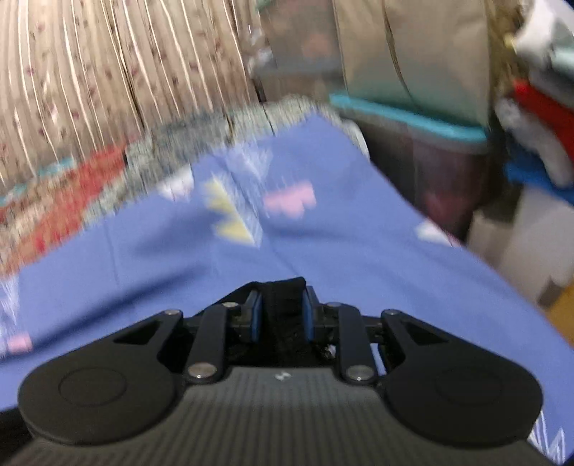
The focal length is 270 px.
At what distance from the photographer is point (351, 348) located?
0.07m

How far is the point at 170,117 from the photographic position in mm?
880

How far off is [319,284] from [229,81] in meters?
0.91

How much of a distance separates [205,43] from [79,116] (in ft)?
1.87

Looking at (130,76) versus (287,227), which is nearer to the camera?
(287,227)

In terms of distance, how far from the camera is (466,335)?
0.20 m

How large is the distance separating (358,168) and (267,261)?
0.654 ft

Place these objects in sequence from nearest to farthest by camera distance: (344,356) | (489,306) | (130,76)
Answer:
(344,356) → (489,306) → (130,76)

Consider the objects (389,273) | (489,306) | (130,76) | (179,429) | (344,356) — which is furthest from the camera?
(130,76)

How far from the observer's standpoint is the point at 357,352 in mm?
67

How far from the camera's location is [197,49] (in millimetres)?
793

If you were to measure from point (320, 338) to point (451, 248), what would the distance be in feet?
0.90

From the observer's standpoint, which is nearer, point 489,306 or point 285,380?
point 285,380

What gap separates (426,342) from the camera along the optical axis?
0.241 feet

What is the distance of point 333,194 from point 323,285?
0.14 meters

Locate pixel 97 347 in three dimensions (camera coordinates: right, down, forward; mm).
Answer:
(-54, 31, 57)

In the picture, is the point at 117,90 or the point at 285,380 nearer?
the point at 285,380

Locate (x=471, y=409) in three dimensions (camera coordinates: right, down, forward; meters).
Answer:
(0.038, 0.036, 0.039)

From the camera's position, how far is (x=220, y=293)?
32.4 centimetres

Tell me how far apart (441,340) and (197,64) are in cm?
109.4

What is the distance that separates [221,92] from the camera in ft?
2.95

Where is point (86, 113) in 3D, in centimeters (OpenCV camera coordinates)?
(-78.8, -48.3, 73.8)

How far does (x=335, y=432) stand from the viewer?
4.0cm
